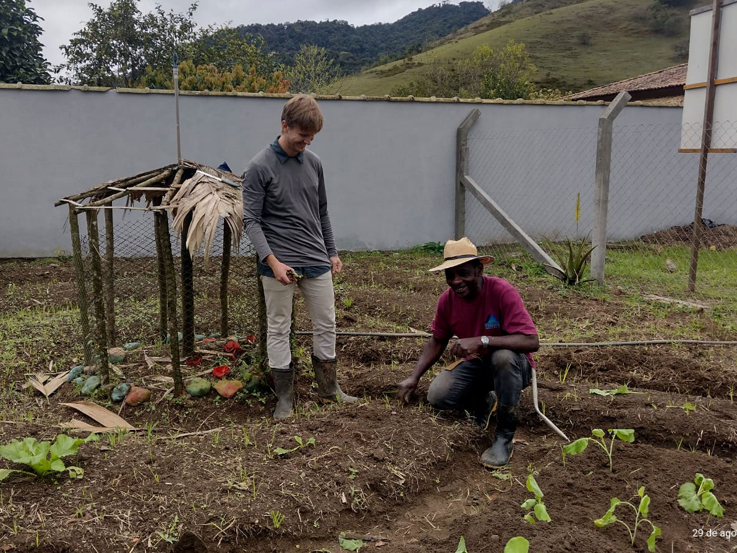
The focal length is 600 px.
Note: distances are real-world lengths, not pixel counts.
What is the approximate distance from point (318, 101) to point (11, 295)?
16.5ft

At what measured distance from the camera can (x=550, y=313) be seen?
599cm

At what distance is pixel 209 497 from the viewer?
2630mm

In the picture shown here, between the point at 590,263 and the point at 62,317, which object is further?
the point at 590,263

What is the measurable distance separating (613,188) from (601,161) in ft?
11.6

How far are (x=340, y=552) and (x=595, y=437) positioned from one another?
1604mm

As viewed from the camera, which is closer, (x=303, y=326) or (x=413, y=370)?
(x=413, y=370)

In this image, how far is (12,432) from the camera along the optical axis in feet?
10.5

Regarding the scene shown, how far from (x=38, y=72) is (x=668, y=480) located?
41.8ft

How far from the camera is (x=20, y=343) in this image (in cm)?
468

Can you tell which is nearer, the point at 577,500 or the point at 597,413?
the point at 577,500

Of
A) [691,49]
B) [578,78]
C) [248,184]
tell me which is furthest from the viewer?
[578,78]

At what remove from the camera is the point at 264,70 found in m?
18.9

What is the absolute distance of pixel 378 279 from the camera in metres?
7.58

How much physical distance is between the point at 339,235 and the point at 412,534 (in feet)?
24.0

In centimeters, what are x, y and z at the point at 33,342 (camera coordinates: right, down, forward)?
(-271, 53, 470)

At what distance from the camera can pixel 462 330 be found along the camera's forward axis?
3340mm

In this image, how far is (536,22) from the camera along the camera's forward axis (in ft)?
151

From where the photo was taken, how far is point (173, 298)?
371 centimetres

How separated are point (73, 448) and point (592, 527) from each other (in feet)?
7.65

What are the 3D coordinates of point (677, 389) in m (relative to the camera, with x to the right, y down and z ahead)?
(2.00, 0.73, 4.07)

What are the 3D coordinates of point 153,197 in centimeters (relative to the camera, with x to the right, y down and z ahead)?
(-147, -54, 404)

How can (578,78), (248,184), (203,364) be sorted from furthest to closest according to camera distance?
(578,78) → (203,364) → (248,184)
